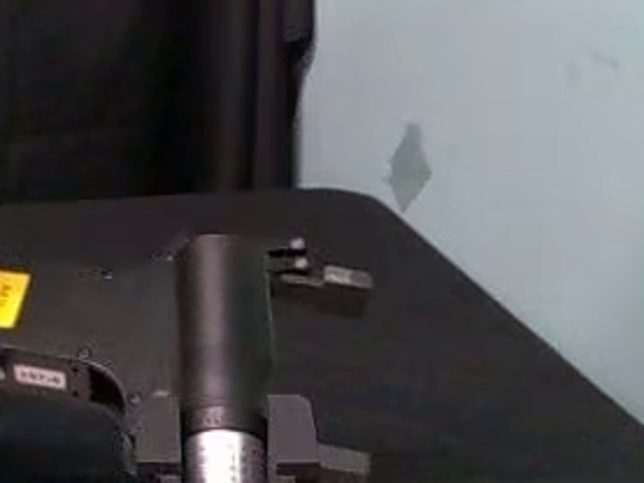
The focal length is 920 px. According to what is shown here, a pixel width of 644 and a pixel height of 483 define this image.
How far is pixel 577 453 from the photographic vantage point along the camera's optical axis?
511 mm

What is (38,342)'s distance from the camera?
0.313 meters

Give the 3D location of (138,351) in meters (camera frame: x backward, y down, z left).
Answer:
(-0.315, 0.038, 0.063)

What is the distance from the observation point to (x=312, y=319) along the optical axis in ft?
2.043

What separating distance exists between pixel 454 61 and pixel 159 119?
40.8 centimetres

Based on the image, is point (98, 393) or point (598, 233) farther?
point (598, 233)

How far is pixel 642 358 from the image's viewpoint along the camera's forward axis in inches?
21.83

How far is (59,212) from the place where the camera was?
0.760m

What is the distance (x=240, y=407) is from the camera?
0.151 meters

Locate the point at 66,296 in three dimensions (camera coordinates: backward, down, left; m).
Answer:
(-0.329, 0.020, 0.093)

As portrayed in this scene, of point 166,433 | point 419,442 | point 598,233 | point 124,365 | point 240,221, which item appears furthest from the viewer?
point 240,221

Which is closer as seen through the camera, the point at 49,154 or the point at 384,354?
the point at 384,354

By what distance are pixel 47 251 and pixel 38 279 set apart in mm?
366

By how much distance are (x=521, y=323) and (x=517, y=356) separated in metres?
0.047

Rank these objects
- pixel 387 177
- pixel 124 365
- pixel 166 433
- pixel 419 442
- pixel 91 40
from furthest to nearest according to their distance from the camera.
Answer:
pixel 91 40 > pixel 387 177 > pixel 419 442 > pixel 124 365 > pixel 166 433

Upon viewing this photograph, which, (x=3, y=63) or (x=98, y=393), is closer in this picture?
(x=98, y=393)

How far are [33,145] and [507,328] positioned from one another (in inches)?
21.60

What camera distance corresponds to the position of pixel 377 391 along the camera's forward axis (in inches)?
21.63

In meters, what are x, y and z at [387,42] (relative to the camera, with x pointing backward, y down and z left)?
(-0.816, -0.177, -0.057)

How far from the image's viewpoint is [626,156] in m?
0.551

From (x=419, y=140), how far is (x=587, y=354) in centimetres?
24.8

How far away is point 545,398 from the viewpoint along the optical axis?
1.835 ft

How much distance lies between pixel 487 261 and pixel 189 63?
0.456 meters
